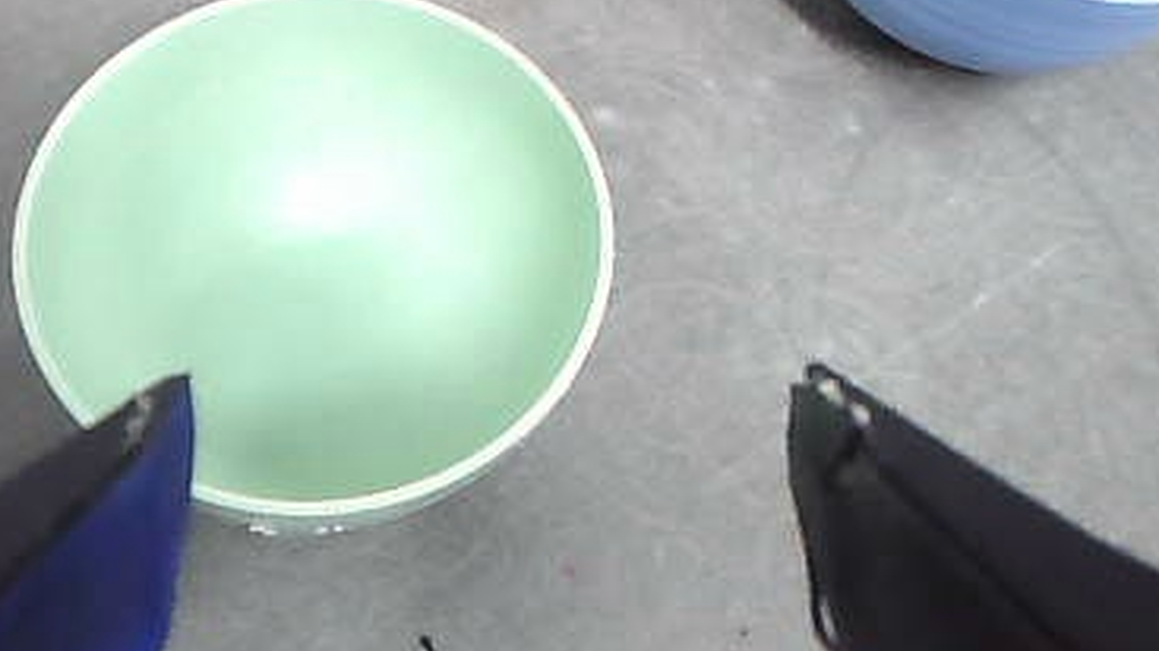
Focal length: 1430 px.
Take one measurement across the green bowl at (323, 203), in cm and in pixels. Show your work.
True size ≈ 15.0 cm
Edge pixels: (79, 89), (555, 406)
Apparent size = √((555 − 79)² + (406 − 89)²) = 572 px
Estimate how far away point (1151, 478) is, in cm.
42.1
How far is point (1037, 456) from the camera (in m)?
0.423
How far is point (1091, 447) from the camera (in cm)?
42.5
